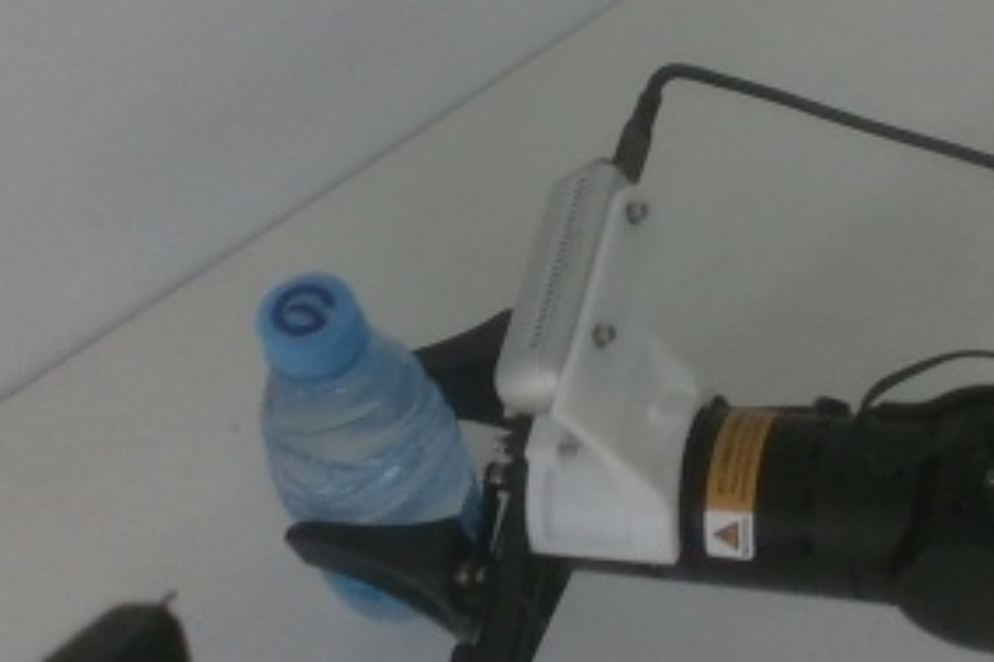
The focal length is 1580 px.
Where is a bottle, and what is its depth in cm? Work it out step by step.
Position in the image: (358, 422)
Opposite edges: (265, 410), (444, 399)
Span in pixels = sqrt((444 - 265)^2 + (410 - 399)^2) = 179 px
Physical span ≈ 5.6 cm
Depth = focal length * physical span / span in pixels = 1580 * 5.6 / 179 = 49.4 cm
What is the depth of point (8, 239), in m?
0.628
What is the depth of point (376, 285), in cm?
72.2
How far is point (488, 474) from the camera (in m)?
0.517
